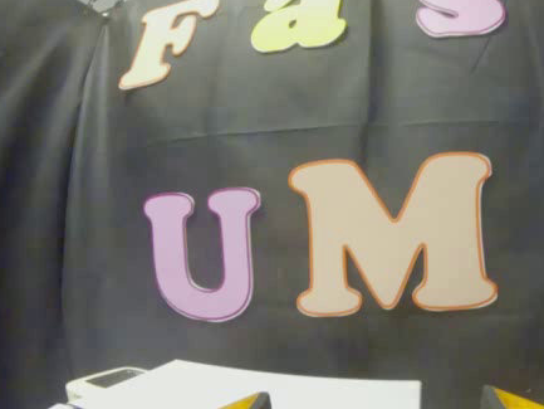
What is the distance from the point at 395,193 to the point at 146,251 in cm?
55.7

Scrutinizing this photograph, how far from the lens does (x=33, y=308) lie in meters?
0.872

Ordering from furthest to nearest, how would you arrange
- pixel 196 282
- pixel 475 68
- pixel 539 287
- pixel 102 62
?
pixel 102 62
pixel 196 282
pixel 475 68
pixel 539 287

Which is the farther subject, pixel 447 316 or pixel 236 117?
pixel 236 117

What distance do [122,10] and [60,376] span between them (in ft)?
3.910

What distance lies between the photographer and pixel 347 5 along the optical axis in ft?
2.674

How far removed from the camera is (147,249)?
88.1 cm

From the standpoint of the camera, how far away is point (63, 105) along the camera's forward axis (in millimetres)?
1026

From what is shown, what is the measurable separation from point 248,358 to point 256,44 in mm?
770

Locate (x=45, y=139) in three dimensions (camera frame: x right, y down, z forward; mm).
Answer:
(-634, -204, 973)

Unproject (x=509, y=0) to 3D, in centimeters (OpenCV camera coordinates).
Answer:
(49.3, -53.9, 68.4)

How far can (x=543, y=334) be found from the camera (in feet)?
1.866

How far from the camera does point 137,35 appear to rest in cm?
102.9

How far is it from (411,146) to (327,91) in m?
0.220

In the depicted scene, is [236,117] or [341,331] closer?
[341,331]

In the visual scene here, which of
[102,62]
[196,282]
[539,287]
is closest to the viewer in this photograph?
[539,287]

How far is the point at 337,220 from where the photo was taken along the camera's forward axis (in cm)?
74.1

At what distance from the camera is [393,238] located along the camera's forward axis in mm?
696

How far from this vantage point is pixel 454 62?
71.0 centimetres

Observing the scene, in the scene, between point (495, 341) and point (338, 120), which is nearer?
point (495, 341)

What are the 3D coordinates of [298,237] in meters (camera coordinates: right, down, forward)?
(0.050, 0.070, 0.767)

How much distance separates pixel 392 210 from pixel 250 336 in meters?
0.398

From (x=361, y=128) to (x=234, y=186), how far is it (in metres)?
0.287
